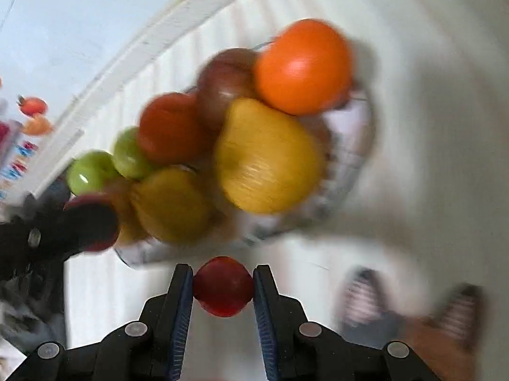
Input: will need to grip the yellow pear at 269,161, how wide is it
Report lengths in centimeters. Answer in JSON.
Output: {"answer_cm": 6.1}
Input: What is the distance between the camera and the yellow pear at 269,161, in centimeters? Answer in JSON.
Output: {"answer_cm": 14.8}
